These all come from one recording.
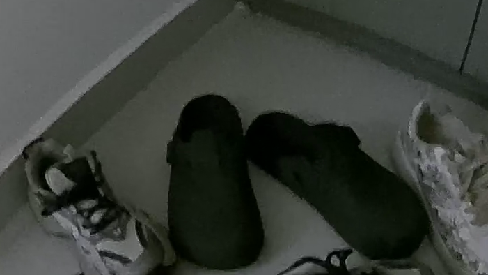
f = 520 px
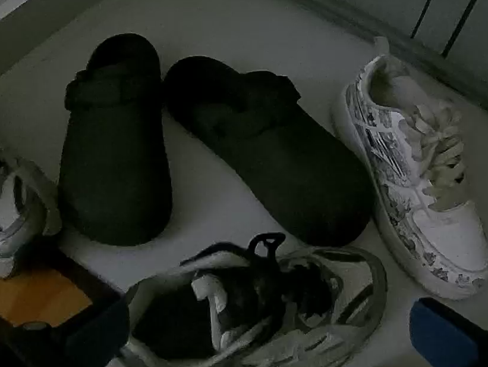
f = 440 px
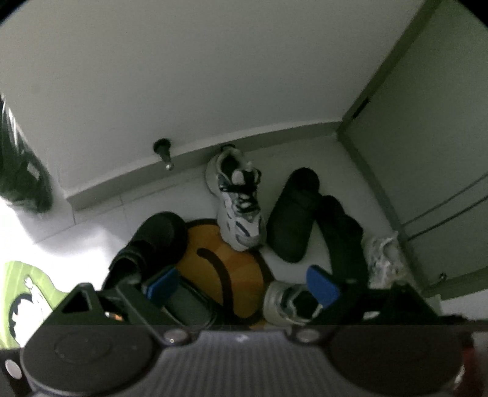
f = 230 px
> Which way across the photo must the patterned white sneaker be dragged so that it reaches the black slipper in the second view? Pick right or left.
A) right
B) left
B) left
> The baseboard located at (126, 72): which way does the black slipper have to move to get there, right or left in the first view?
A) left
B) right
A) left
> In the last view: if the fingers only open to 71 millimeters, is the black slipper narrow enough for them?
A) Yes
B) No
B) No
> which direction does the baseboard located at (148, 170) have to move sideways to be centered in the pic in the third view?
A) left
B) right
B) right
